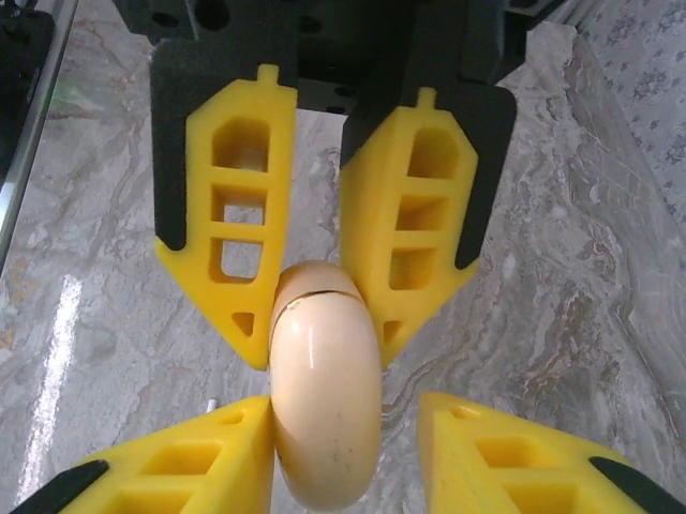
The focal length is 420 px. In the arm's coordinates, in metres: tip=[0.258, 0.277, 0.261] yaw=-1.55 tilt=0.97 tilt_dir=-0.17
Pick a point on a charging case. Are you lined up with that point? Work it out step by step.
Charging case: at (322, 363)
Spot straight below the gripper: (349, 415)
Gap right in the image: about -0.011 m
Gap up in the image: about 0.005 m
Image right, in the arm's axes = (cos(yaw), sin(yaw)) = (cos(-1.55), sin(-1.55)) = (0.021, -1.000)
Image up, in the arm's axes = (-sin(yaw), cos(yaw)) = (1.000, 0.021)
Move = gap right * image right + gap up * image up = -0.011 * (0.021, -1.000) + 0.005 * (1.000, 0.021) = (0.005, 0.011) m
Goal = tip + move = (0.258, 0.277) + (0.005, 0.011) = (0.263, 0.288) m
Distance to move = sqrt(0.005^2 + 0.011^2) = 0.012 m
Lined up (within 0.02 m)? 0.012 < 0.02, so yes
